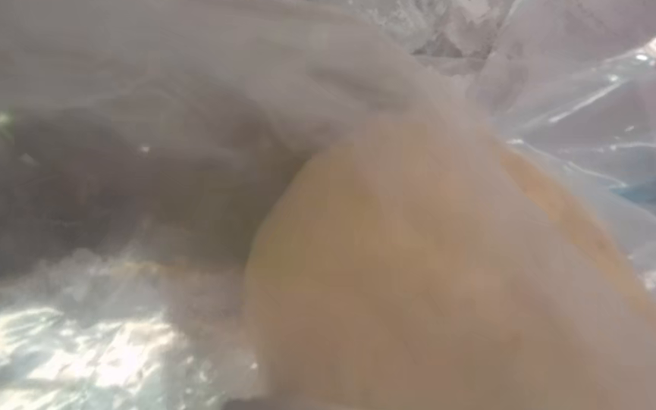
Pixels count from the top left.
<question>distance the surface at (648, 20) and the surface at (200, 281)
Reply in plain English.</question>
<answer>Just about 19.8 cm.</answer>
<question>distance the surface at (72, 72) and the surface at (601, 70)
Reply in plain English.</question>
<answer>Just about 18.9 cm.</answer>
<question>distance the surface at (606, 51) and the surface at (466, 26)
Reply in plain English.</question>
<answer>Just about 7.6 cm.</answer>
